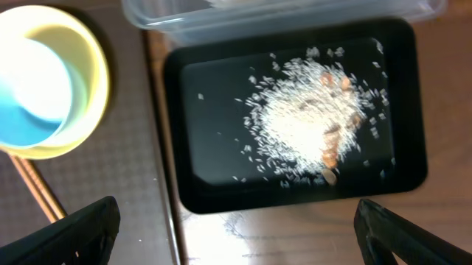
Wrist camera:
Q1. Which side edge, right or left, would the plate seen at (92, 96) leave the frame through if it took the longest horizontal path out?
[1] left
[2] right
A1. 2

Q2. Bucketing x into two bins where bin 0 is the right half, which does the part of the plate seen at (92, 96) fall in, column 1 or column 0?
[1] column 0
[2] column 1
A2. 2

